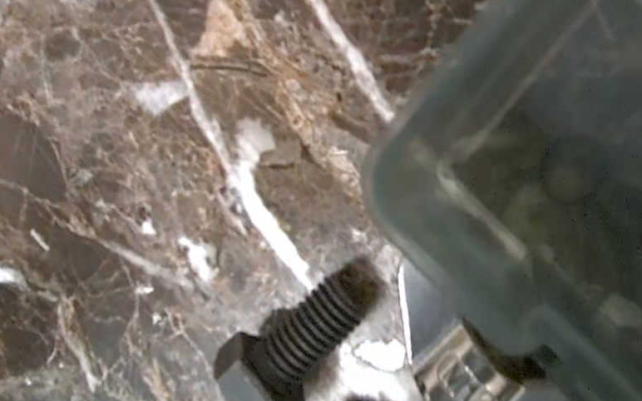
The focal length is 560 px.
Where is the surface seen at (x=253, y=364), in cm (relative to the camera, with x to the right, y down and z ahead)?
(-1.4, 3.5, 13.6)

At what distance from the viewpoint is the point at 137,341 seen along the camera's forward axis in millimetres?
168

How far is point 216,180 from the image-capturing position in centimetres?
15.6

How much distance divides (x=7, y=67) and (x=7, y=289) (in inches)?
2.31

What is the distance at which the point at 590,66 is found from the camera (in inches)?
4.60

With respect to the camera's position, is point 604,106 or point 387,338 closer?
point 604,106

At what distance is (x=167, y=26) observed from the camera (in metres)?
0.158

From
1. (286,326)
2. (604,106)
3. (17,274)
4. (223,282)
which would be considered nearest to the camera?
(604,106)

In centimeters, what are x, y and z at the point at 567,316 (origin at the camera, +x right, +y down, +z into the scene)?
(5.8, 2.5, 12.3)

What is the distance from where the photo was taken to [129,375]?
0.555 feet

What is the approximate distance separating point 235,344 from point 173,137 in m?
0.055

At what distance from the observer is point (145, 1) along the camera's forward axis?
0.526ft

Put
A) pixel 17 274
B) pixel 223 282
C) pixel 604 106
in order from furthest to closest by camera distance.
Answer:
pixel 17 274, pixel 223 282, pixel 604 106

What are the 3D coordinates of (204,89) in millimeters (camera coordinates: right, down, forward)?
(-29, -27, 156)

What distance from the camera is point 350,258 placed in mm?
144

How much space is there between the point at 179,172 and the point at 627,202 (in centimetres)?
11.4

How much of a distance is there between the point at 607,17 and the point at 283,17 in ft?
0.260

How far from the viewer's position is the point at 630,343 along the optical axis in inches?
4.68

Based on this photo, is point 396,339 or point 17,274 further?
point 17,274

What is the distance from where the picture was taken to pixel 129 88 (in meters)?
0.164

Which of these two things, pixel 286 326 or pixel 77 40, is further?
pixel 77 40
